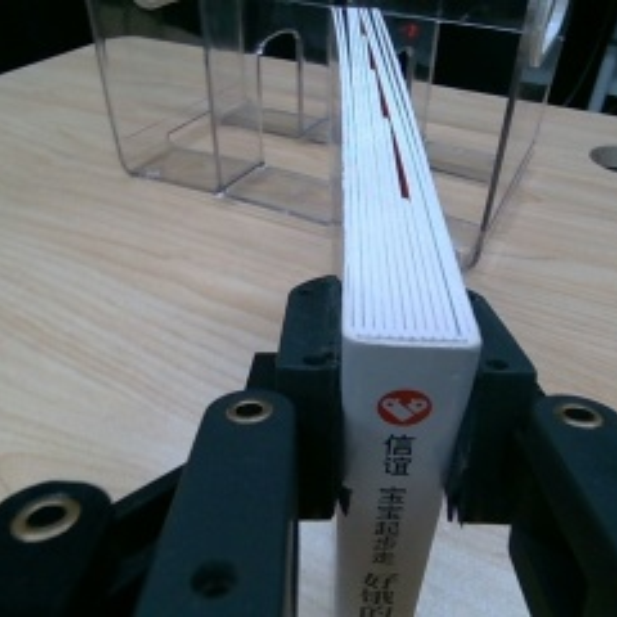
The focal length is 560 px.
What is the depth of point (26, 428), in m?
0.213
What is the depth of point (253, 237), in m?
0.314
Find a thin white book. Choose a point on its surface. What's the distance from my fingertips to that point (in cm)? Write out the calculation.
Where the fingertips would meet: pixel (380, 340), depth: about 11.2 cm
Thin white book: pixel (410, 335), depth: about 6.9 cm
Forward = object depth - fingertip depth = 6.9 - 11.2 = -4.3 cm
Right of the fingertips: about 0.0 cm
Down from the fingertips: about -0.3 cm
Total distance = sqrt(forward^2 + right^2 + down^2) = sqrt((-4.3)^2 + 0.0^2 + (-0.3)^2) = 4.3 cm
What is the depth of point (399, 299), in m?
0.074
